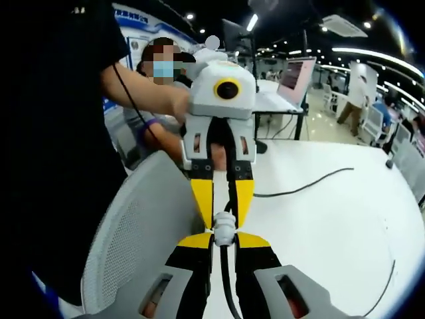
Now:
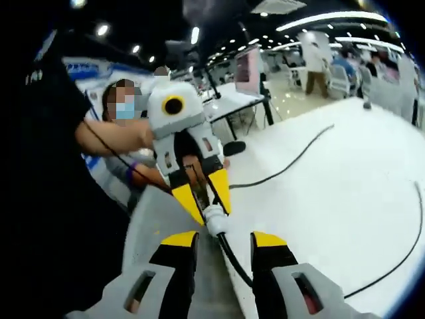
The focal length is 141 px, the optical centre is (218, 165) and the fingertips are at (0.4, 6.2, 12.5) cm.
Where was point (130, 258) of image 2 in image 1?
[113, 217]
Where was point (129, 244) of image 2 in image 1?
[116, 203]
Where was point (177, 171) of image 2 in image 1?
[204, 160]
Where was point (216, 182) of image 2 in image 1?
[240, 191]
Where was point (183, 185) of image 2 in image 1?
[206, 180]
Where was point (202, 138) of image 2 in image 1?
[241, 136]
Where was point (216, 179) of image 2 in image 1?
[242, 187]
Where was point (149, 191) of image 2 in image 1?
[158, 156]
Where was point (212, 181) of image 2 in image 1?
[236, 188]
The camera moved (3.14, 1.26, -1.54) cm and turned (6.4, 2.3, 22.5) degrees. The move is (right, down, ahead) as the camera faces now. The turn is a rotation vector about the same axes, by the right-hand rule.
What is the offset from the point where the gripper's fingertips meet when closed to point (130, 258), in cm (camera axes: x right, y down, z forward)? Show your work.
Match in image 1: (113, 217)
Lens distortion: too large to triangulate
Depth by eye ≈ 17.1 cm
Right of the camera ≈ -15.7 cm
Down from the camera ≈ 16.5 cm
From the fingertips = (right, down, depth) - fingertips = (-15.7, 16.5, 17.1) - (0.4, 6.2, 12.5) = (-16.1, 10.3, 4.6) cm
If I closed now, would that point be between the fingertips? no
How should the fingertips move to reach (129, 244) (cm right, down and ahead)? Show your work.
Match in image 1: (116, 203)
Lens distortion: too large to triangulate
Depth by eye ≈ 19.0 cm
Right of the camera ≈ -16.7 cm
Down from the camera ≈ 14.8 cm
From the fingertips = (right, down, depth) - fingertips = (-16.7, 14.8, 19.0) - (0.4, 6.2, 12.5) = (-17.1, 8.6, 6.5) cm
If I closed now, would that point be between the fingertips? no
